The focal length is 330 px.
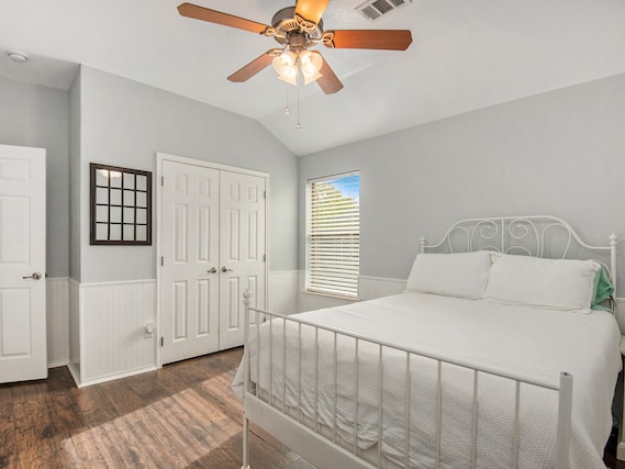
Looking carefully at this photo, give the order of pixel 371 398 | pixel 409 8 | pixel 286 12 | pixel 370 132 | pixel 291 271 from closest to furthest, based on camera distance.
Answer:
pixel 371 398
pixel 286 12
pixel 409 8
pixel 370 132
pixel 291 271

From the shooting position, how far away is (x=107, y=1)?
215cm

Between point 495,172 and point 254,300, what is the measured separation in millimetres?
2910

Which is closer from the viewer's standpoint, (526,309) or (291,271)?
(526,309)

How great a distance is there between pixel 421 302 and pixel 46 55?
11.7 ft

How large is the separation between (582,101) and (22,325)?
16.0 feet

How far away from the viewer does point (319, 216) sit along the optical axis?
4.48 metres

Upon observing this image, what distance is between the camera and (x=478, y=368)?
100 centimetres

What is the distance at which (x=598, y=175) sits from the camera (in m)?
2.38

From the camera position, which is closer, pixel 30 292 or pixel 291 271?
pixel 30 292

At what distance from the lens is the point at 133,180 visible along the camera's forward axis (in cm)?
317

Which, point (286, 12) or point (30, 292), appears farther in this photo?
point (30, 292)

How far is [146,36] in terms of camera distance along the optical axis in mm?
2511

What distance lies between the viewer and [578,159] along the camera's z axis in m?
2.45

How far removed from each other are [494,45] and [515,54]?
0.17 metres

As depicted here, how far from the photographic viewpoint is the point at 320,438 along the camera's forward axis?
57.1 inches

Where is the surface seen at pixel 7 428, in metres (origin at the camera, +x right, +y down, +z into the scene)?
(-1.99, 1.27, 2.21)

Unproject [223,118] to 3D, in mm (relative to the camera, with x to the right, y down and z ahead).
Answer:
(-1014, -1327, 3832)

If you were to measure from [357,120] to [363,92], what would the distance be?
0.39 metres

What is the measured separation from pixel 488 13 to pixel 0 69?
3.97m

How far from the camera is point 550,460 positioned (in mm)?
881

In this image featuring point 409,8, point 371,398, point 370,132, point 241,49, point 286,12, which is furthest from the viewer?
point 370,132

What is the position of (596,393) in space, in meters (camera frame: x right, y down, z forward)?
(0.99, 0.56, 1.16)
